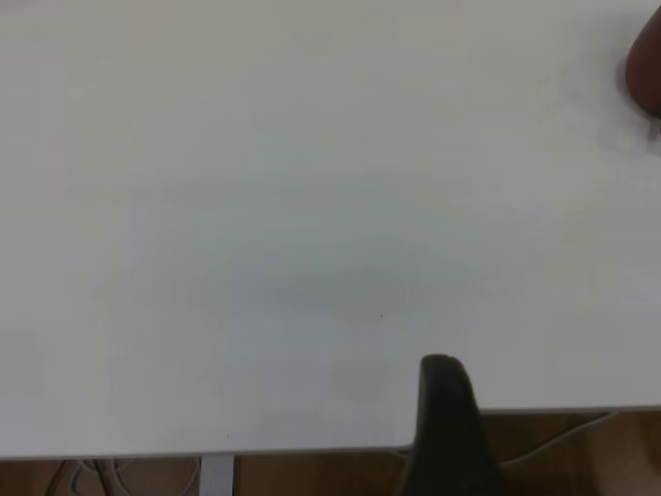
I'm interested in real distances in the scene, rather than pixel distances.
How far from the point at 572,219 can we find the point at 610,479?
3.018 feet

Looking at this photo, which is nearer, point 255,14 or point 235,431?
point 235,431

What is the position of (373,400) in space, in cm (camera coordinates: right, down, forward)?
(2.6, 10.7, 46.6)

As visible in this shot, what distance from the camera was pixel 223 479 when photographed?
42.34 inches

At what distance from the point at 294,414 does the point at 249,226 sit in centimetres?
15.8

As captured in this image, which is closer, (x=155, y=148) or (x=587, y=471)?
(x=155, y=148)

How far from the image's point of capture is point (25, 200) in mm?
534

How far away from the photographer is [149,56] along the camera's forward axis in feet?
1.95

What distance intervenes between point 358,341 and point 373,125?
0.651 ft

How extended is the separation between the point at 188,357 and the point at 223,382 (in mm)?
34

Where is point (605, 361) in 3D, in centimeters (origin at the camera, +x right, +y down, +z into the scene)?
(20.0, 7.9, 47.6)

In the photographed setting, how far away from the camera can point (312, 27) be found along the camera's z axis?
23.89 inches

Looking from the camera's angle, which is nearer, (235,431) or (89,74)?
(235,431)

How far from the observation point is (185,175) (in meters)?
0.54

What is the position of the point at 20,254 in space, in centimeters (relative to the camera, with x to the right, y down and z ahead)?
(-25.5, -0.1, 51.4)

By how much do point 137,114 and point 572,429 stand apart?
107.4 cm

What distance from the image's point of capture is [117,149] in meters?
0.55

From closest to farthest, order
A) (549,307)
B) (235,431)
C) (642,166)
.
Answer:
(235,431), (549,307), (642,166)

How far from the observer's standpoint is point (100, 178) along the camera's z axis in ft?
1.78

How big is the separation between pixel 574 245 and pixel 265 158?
0.27 meters

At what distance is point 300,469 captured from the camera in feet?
3.81

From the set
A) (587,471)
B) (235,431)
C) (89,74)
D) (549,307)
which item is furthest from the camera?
(587,471)

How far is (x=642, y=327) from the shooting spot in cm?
48.7
